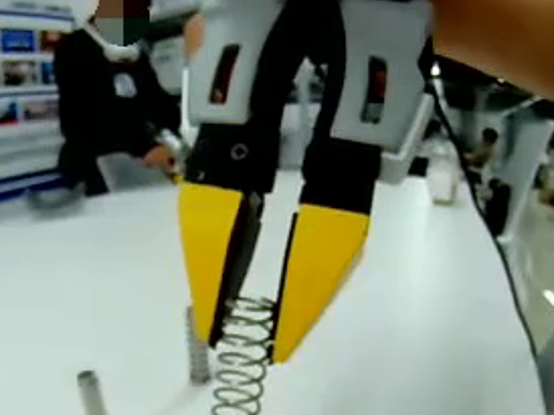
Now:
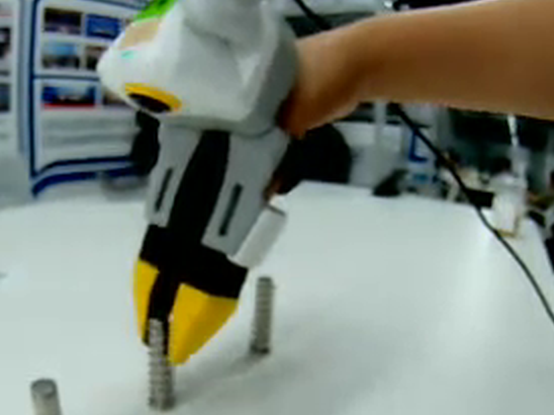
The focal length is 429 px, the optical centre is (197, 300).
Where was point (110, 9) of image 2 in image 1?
[22, 21]
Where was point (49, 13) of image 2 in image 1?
out of view
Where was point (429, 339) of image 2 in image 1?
[377, 333]
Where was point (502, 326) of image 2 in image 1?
[450, 306]
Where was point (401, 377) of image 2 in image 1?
[351, 381]
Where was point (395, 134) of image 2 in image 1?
hidden
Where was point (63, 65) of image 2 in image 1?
out of view
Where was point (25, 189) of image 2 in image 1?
out of view
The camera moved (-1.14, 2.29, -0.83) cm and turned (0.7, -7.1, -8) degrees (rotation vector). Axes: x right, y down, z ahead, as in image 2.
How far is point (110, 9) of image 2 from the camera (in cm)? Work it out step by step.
Same point in image 1: (22, 21)
Lens distortion: too large to triangulate
Estimated depth ~ 218.0 cm
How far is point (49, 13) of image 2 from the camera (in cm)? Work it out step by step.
Same point in image 1: out of view, so can't triangulate
Estimated depth ~ 192.0 cm
